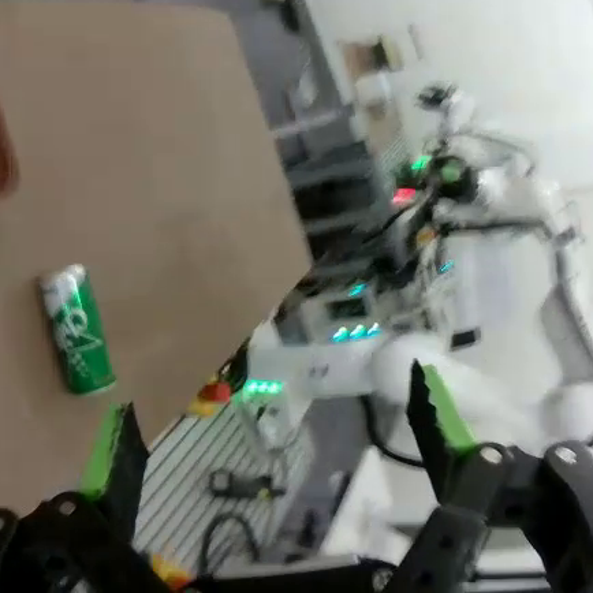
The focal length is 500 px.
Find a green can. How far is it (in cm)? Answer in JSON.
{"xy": [69, 298], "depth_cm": 48.6}
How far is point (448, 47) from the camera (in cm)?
364.3
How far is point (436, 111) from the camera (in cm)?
248.7
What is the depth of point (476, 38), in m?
3.484
